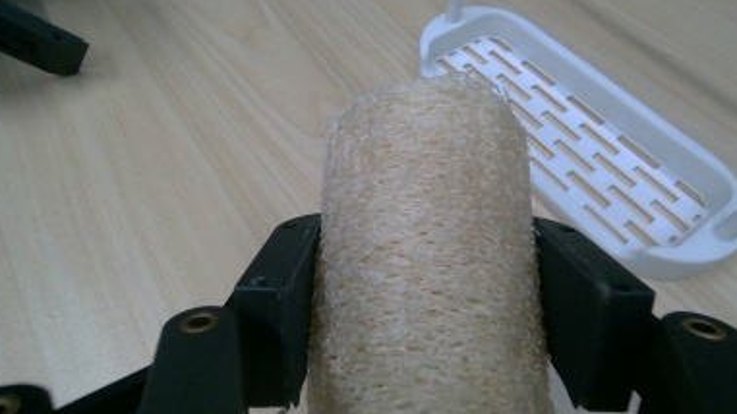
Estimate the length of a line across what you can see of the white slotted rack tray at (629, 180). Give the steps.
Real size ≈ 16.4 cm
Edge pixels: (427, 27), (727, 254)
Size in the image = √((727 - 427)² + (254 - 27)²) = 376 px
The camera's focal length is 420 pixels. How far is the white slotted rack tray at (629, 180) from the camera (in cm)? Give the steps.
Depth = focal length × real size / size in the image = 420 × 16.4 / 376 = 18.3 cm
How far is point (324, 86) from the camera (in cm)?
21.5
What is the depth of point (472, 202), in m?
0.066
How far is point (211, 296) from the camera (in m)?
0.157
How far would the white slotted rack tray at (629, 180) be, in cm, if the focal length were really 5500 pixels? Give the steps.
Depth = focal length × real size / size in the image = 5500 × 16.4 / 376 = 239.9 cm
